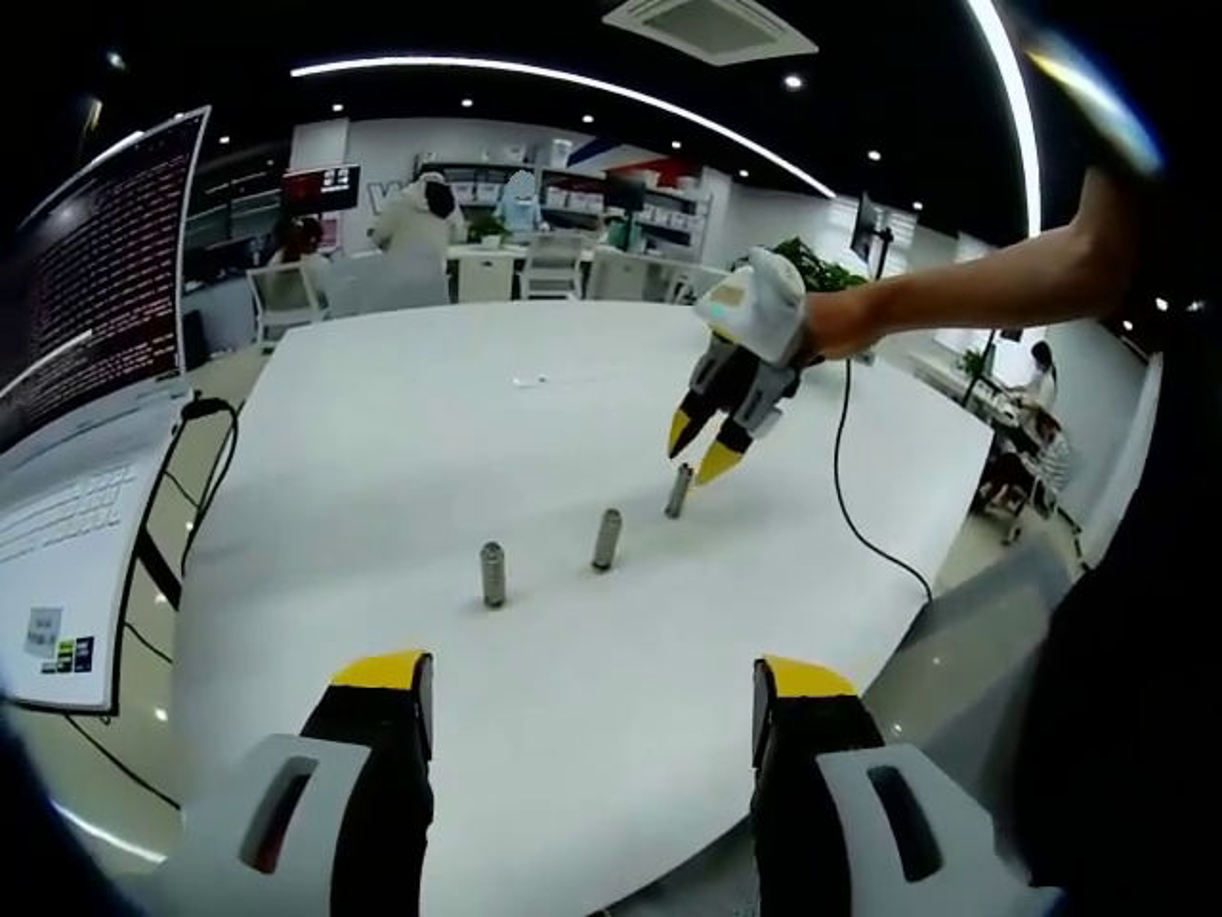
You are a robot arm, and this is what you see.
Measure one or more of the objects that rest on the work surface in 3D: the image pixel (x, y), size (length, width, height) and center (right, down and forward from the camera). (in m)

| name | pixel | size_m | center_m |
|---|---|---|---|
| silver metal cylinder | [491, 554] | [0.015, 0.009, 0.056] | [-0.080, 0.084, 0.258] |
| silver metal cylinder | [610, 528] | [0.013, 0.012, 0.055] | [-0.004, 0.067, 0.308] |

